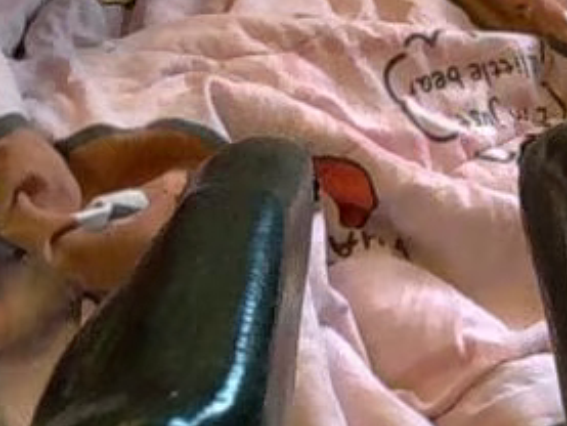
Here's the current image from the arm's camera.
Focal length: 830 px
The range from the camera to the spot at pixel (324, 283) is 41.4 centimeters.
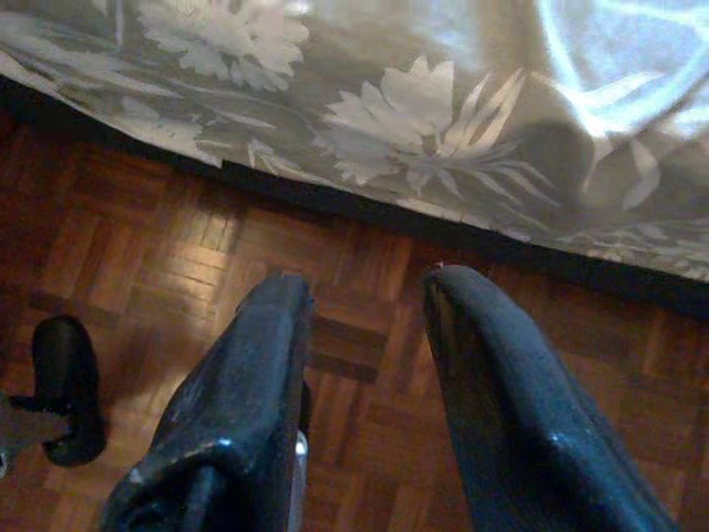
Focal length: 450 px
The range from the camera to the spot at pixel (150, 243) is 65.8 centimeters.
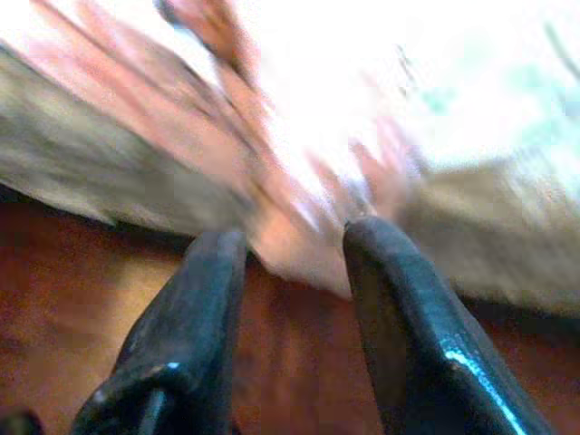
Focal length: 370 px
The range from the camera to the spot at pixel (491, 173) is 36.8 centimeters.
